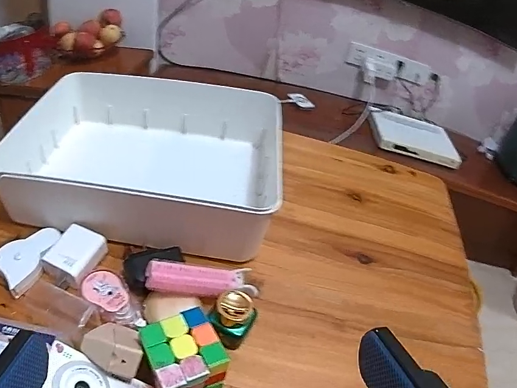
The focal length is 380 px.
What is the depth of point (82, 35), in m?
1.082
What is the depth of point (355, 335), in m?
0.343
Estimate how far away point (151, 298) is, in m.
0.339
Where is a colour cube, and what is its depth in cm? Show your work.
Location: (187, 358)
Opposite edges: (150, 367), (221, 345)
Size in pixels = √((221 − 150)² + (367 − 345)²) = 74 px
Physical size ≈ 5.5 cm
Depth = focal length × physical size ÷ size in pixels = 380 × 5.5 ÷ 74 = 28.2 cm
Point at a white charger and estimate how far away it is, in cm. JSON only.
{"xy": [78, 251], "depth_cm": 35.8}
